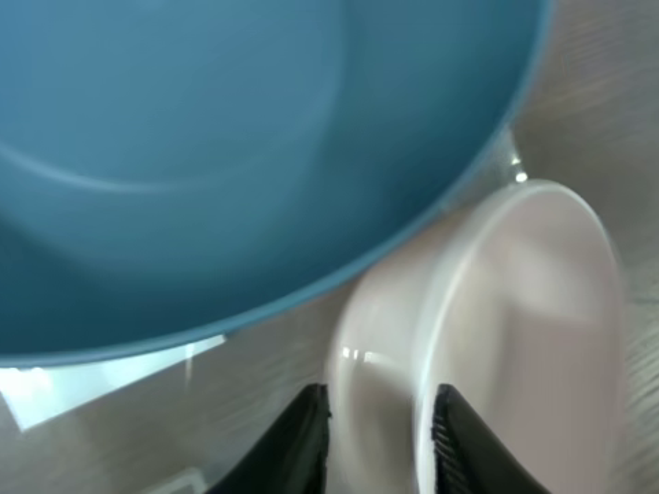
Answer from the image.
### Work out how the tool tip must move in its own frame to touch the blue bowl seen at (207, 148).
left by 6.1 cm, up by 3.5 cm and forward by 8.4 cm

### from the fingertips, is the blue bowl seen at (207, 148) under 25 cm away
yes

